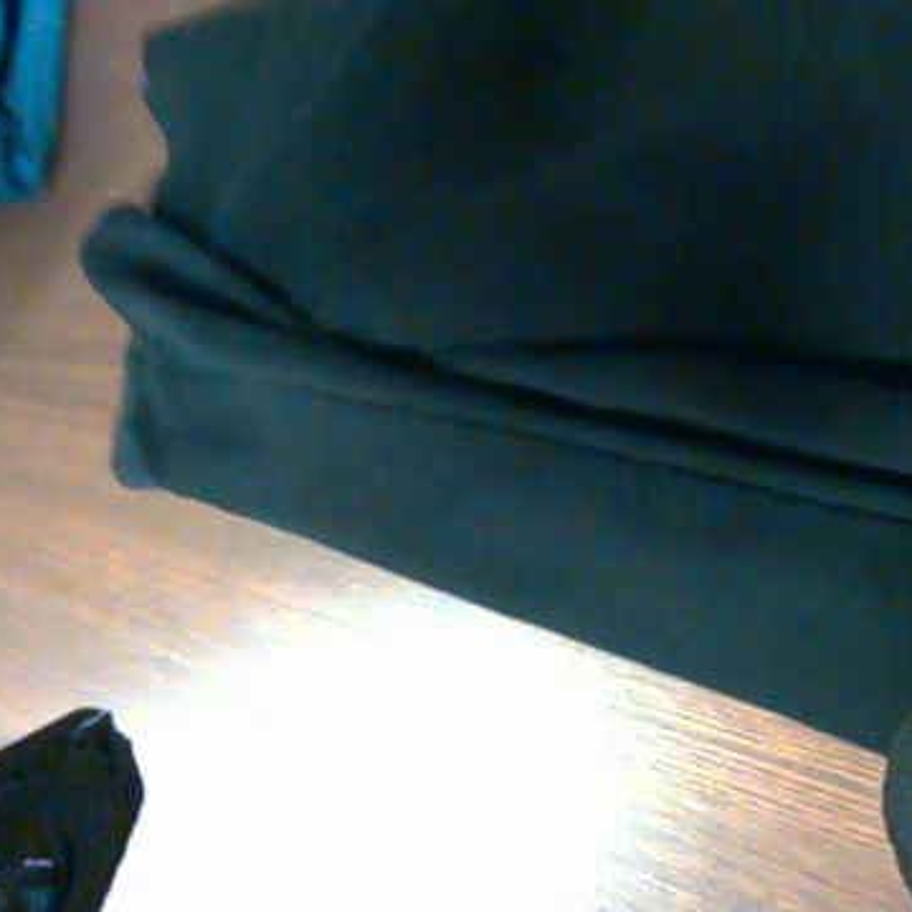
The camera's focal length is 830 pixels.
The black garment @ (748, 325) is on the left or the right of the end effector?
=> right
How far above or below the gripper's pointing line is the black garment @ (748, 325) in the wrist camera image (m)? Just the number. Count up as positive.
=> 0.014
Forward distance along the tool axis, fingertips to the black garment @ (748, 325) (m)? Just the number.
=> 0.132
